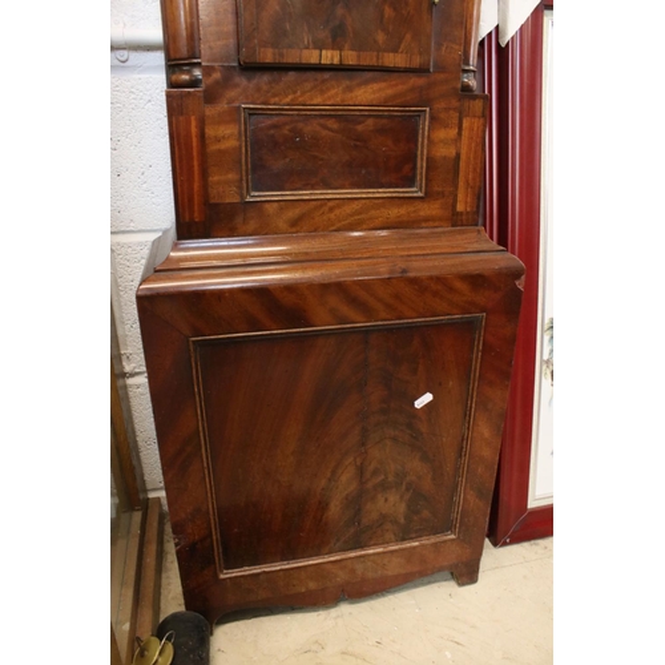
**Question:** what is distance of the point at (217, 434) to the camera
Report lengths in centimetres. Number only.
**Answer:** 119.2

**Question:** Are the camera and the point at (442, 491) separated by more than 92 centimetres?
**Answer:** Yes.

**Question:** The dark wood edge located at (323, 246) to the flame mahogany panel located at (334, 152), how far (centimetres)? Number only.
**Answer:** 12.8

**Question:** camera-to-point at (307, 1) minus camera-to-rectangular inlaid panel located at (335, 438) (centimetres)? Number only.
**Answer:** -17.3

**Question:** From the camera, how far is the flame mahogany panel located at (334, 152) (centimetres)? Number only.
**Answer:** 113.5

